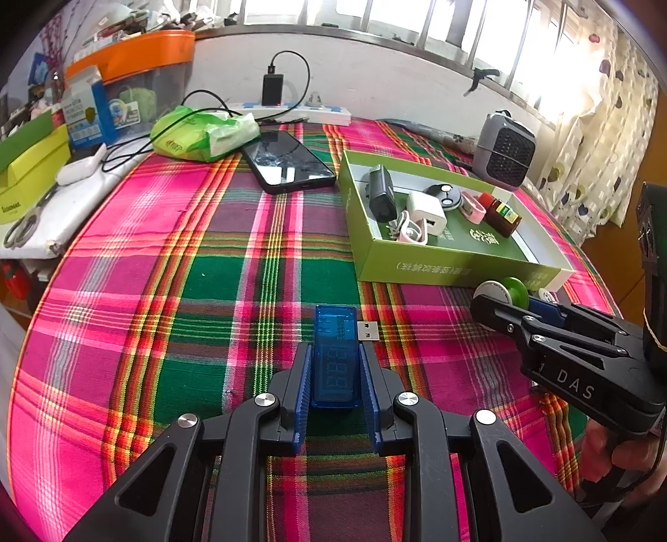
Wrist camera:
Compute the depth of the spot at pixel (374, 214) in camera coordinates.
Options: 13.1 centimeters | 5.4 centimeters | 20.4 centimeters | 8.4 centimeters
20.4 centimeters
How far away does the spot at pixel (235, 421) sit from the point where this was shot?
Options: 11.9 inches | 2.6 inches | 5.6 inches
2.6 inches
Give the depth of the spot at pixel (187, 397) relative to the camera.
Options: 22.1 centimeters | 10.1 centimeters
10.1 centimeters
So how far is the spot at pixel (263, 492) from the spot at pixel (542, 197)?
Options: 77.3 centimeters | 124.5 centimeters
77.3 centimeters
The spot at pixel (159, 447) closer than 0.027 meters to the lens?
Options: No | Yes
No
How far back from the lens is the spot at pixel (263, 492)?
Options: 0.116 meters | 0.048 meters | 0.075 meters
0.048 meters
